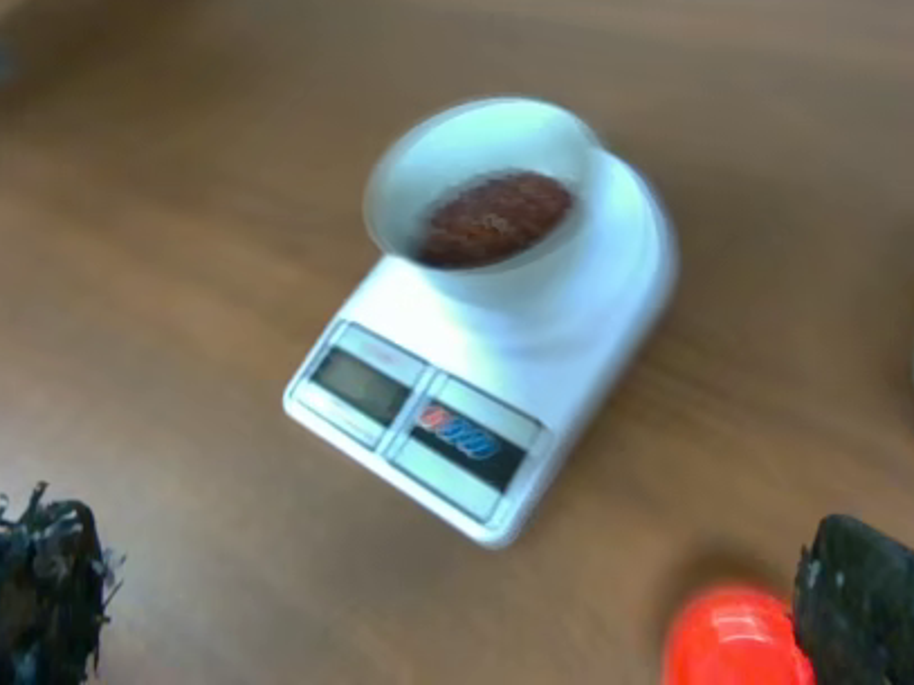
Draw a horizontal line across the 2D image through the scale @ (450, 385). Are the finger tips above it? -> No.
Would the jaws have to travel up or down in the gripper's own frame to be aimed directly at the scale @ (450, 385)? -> Down.
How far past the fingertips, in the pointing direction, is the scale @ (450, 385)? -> About 256 mm.
